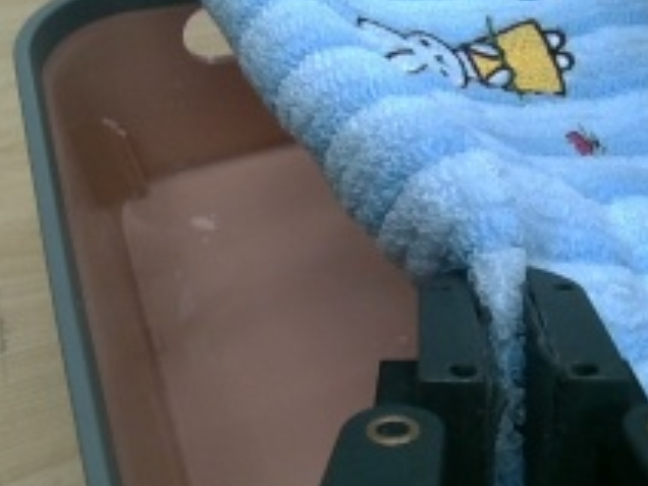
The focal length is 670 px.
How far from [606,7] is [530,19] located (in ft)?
0.079

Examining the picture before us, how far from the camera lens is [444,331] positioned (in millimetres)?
88

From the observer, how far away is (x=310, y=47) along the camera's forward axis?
0.129 m

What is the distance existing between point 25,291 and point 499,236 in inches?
8.89

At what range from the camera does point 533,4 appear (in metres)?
0.175

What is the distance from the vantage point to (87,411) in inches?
5.92

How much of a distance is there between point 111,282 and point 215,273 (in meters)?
0.050

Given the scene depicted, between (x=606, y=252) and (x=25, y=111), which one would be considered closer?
(x=606, y=252)

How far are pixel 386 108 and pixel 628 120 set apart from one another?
80 millimetres

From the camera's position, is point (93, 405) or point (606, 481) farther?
point (93, 405)

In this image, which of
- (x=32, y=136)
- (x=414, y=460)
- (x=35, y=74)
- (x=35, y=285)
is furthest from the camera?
(x=35, y=285)

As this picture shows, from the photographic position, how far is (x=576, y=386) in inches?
2.91

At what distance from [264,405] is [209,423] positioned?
2.0cm

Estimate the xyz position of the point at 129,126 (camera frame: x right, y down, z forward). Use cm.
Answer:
(-7.7, -4.7, 29.0)

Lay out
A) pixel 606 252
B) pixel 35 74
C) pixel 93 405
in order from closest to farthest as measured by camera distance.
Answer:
pixel 606 252 < pixel 93 405 < pixel 35 74

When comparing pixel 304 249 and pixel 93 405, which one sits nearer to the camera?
pixel 93 405

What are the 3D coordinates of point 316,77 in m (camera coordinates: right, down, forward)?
(-0.001, -0.030, 0.125)

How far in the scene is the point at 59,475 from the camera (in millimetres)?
232

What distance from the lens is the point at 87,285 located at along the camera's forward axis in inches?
7.32

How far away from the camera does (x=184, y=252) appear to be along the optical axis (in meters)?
0.288

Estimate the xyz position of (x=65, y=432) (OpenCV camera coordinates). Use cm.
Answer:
(-8.8, 6.6, 24.2)

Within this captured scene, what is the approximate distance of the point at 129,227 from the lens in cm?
29.5

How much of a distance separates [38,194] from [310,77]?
0.100m
